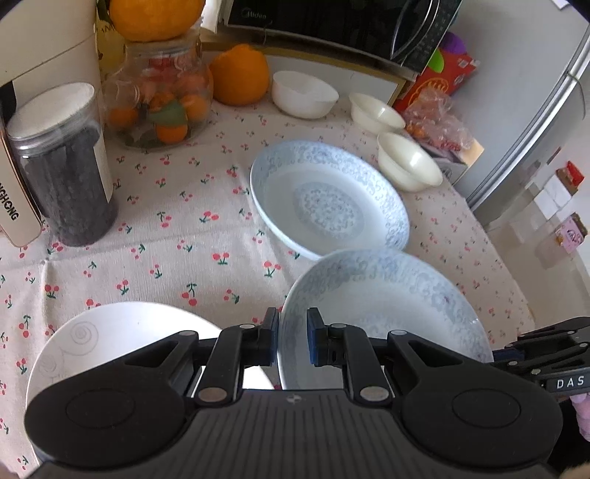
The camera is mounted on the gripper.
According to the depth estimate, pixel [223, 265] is 8.7 inches from the camera.
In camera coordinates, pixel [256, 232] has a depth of 9.8 inches.
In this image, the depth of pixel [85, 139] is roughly 5.2 inches.
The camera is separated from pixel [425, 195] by 15.1 inches.
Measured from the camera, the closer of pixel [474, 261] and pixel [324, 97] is pixel [474, 261].
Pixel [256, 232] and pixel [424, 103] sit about 29.1 inches from each other.
